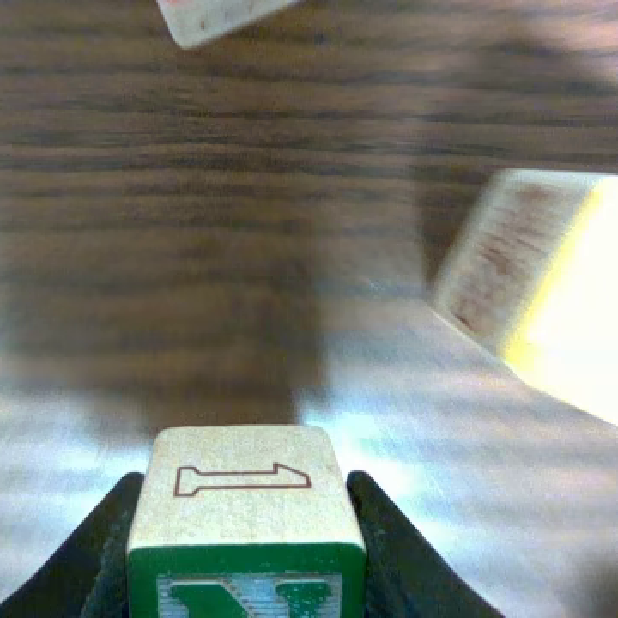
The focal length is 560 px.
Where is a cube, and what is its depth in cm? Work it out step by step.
Location: (244, 534)
Endpoints: (134, 521), (357, 521)
Span in pixels = 357 - 134 = 223 px
True span ~ 2.9 cm
Distance from the camera = focal length * true span / span in pixels = 560 * 2.9 / 223 = 7.3 cm
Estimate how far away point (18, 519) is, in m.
0.116
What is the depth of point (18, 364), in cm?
10.7
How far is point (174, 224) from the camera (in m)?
0.100
